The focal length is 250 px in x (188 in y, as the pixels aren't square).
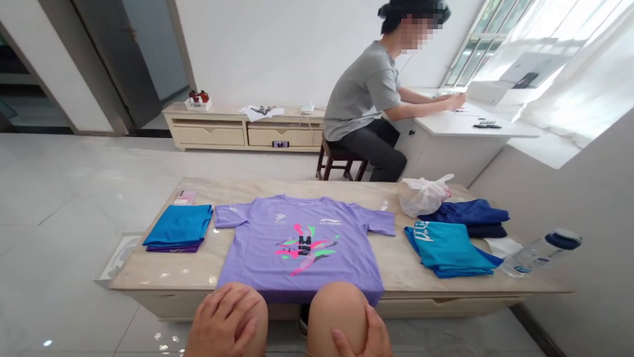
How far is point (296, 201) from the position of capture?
1033mm

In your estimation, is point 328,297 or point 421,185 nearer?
point 328,297

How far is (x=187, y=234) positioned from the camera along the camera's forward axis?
738 millimetres

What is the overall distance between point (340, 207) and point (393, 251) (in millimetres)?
314

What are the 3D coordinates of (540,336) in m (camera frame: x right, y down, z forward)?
(0.927, 0.866, 0.977)

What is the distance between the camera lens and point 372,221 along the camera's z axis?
3.085 feet

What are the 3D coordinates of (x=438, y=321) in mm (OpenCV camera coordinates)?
(523, 803, 985)

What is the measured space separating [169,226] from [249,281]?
15.23 inches

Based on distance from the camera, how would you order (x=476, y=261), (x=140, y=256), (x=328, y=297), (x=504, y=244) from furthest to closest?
(x=504, y=244)
(x=476, y=261)
(x=140, y=256)
(x=328, y=297)

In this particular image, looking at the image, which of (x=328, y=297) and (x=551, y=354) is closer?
(x=328, y=297)

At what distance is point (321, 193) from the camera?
3.798 ft

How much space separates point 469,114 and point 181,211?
4.960 ft

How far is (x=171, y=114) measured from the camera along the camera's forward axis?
214.8 centimetres

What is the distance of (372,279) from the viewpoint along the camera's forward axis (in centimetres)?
67.7

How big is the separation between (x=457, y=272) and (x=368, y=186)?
1.932 feet

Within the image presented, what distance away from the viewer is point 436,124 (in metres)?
1.36

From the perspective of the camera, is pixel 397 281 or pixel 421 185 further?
pixel 421 185

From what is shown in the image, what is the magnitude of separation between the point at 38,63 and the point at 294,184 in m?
2.88

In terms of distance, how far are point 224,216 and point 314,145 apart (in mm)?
1718

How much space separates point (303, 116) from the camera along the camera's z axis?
229.4cm

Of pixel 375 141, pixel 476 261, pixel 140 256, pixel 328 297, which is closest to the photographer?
pixel 328 297

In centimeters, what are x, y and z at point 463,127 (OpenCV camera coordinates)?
(65.8, -28.6, 133.6)

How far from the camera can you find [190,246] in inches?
28.32
